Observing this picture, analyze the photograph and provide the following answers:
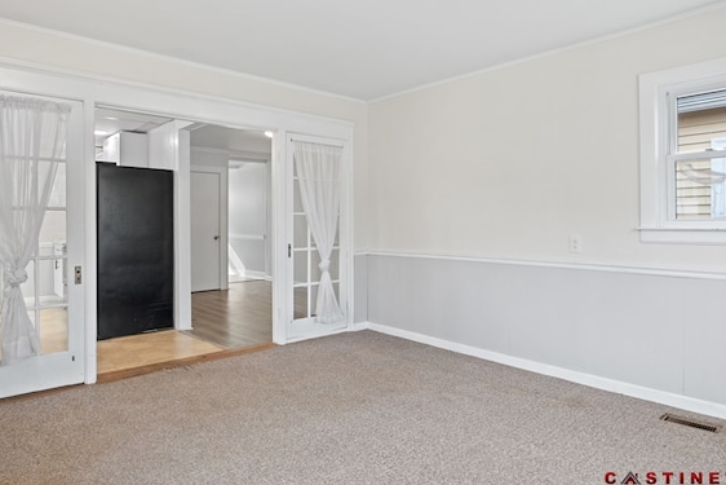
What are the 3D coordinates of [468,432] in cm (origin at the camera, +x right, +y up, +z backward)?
(61, -111, -286)

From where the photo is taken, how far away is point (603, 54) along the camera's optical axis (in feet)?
11.8

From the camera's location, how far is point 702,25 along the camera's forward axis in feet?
10.3

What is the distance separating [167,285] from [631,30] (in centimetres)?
519

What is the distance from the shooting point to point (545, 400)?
338 cm

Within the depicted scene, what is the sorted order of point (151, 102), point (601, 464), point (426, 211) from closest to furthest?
1. point (601, 464)
2. point (151, 102)
3. point (426, 211)

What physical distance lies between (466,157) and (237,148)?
207 inches

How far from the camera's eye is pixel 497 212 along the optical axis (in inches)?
169

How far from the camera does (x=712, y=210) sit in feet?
10.6

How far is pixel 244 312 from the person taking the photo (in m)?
6.68

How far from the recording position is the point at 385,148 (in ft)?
17.5

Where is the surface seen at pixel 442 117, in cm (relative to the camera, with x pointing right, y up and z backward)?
(78, 123, -473)

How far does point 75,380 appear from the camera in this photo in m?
3.65

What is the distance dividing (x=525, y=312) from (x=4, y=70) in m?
4.30

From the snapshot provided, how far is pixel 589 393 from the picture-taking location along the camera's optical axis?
3.51m

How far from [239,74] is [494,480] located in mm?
3815

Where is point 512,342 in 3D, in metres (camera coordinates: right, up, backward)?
(1.29, -0.86, -4.20)

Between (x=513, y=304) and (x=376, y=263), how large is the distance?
5.71ft

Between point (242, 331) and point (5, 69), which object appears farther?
point (242, 331)

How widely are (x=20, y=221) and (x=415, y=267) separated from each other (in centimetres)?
342

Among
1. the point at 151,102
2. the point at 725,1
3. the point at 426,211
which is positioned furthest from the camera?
the point at 426,211

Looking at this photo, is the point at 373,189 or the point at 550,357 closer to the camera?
the point at 550,357
